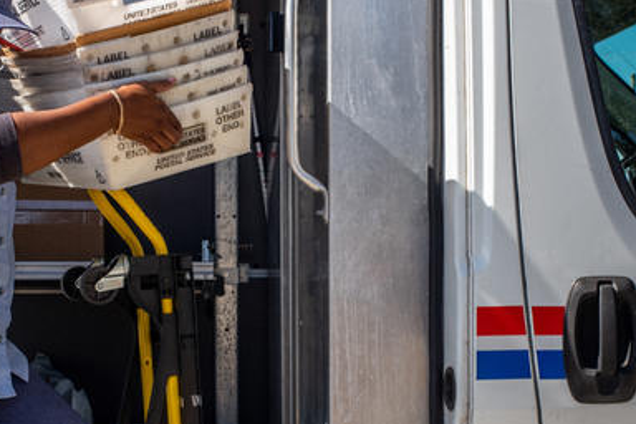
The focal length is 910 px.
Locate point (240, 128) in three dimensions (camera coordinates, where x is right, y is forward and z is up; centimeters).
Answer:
(-18, 209, 19)

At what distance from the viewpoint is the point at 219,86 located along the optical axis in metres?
2.03

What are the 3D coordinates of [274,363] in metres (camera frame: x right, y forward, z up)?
(-0.17, 3.52, -0.59)

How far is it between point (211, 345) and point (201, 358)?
69mm

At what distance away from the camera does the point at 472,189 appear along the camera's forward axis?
1769 millimetres

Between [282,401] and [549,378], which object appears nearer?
[549,378]

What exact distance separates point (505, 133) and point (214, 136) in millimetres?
665

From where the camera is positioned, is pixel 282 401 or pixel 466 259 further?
pixel 282 401

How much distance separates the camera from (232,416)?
3.66 m

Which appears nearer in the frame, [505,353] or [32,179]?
[505,353]

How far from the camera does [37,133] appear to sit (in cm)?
170

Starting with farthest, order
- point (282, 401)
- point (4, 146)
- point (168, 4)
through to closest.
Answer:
point (282, 401) → point (168, 4) → point (4, 146)

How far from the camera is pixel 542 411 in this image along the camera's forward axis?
68.5 inches

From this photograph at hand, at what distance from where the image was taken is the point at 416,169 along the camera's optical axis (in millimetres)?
1917

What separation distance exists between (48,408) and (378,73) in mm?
1108

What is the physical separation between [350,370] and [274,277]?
1.68 m

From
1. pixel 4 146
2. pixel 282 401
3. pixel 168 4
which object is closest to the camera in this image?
pixel 4 146

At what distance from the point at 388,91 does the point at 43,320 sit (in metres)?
2.37

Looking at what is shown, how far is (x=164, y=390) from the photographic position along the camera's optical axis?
2387 mm

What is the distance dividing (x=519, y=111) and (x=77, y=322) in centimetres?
254

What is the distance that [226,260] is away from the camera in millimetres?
3625

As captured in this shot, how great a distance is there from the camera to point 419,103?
1927 mm

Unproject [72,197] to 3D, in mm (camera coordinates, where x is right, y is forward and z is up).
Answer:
(-958, 3514, 55)
